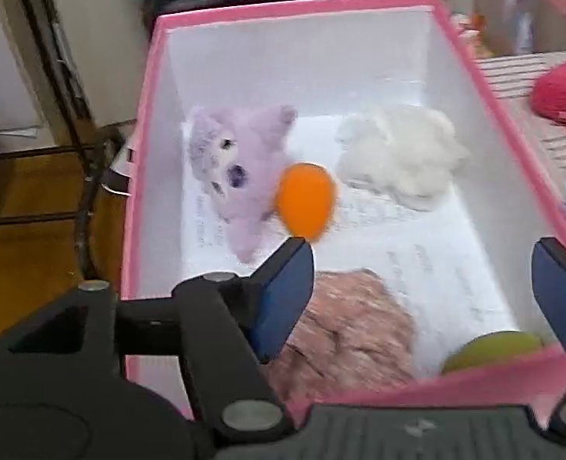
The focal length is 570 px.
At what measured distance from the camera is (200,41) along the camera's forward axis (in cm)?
40.1

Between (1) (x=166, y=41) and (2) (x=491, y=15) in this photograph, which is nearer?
(1) (x=166, y=41)

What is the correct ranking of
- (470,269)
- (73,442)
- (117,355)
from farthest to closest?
(470,269) → (117,355) → (73,442)

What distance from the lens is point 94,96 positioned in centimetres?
123.9

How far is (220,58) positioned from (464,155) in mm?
190

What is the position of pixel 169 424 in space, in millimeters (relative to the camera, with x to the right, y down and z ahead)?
(-14, 23, 65)

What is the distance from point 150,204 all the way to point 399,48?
0.749ft

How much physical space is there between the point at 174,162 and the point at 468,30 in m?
1.045

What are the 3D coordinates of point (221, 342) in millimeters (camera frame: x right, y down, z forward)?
(-10, 17, 86)

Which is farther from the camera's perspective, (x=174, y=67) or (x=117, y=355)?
(x=174, y=67)

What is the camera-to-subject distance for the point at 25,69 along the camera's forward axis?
1.254 metres

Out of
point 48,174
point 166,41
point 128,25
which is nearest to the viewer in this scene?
point 166,41

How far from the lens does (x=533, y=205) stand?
0.903ft

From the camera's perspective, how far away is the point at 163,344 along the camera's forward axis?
0.099 meters

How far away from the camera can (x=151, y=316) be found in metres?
0.100

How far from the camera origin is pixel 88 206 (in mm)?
1110

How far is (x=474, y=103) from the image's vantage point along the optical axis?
1.099 feet

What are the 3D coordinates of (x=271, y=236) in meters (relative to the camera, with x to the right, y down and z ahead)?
(-0.008, 0.005, 0.392)

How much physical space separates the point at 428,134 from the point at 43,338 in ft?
1.084

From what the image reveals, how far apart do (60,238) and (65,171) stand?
0.214 m

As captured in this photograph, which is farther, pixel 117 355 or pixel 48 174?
pixel 48 174

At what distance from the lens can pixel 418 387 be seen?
0.689 feet

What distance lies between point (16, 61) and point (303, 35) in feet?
3.572
